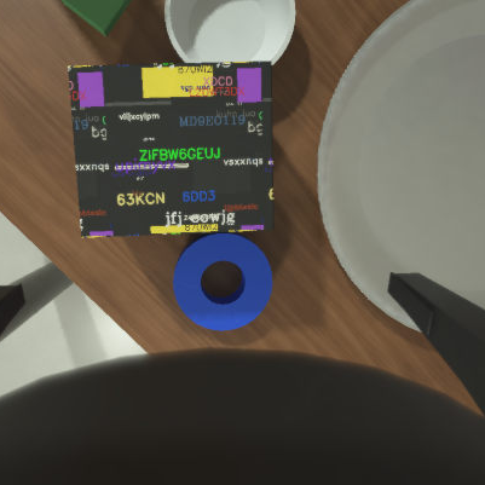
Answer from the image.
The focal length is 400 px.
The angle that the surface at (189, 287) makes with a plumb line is 90°.
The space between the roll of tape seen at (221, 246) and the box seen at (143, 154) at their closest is 0.8 cm.
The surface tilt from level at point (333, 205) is 22°.
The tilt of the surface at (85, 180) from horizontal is 0°.
